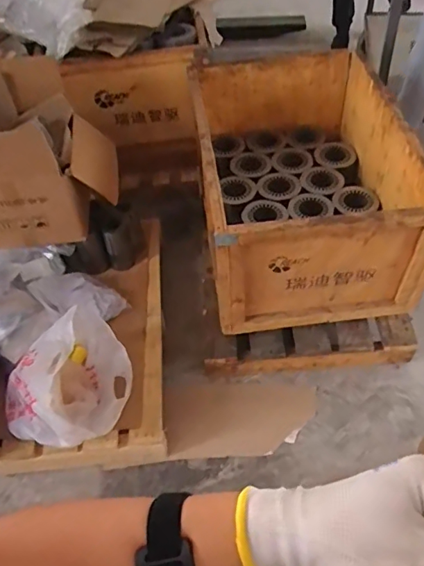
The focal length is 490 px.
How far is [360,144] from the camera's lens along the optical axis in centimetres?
180.4

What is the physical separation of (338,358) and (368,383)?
0.448 ft

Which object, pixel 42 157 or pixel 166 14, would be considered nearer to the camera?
pixel 42 157

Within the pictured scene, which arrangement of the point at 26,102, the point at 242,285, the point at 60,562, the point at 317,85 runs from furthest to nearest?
the point at 317,85 > the point at 26,102 > the point at 242,285 > the point at 60,562

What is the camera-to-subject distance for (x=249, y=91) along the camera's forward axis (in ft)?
6.202

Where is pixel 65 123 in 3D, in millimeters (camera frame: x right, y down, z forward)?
(-500, -542, 1739)

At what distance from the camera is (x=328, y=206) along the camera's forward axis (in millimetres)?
1663

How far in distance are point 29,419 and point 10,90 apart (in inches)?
41.58

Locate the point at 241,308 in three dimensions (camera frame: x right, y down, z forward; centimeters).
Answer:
(9.0, 7.8, 146.6)

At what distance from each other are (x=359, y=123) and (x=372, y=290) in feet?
2.269

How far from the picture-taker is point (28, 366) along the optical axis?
4.693 feet

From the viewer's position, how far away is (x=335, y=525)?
25.6 cm

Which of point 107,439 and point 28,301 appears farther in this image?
point 28,301

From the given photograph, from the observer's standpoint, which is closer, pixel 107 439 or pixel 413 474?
pixel 413 474

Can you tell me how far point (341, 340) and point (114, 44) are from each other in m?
1.347

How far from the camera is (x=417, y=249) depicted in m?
1.328

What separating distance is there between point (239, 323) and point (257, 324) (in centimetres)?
6.0

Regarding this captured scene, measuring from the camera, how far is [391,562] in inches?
9.40

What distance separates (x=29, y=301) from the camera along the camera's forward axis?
161.8cm

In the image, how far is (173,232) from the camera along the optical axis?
2.014 meters

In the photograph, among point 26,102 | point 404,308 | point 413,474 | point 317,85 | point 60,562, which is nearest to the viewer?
point 413,474

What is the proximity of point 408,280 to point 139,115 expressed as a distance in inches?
50.65

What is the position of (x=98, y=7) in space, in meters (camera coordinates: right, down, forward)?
(-0.414, -1.009, 1.884)
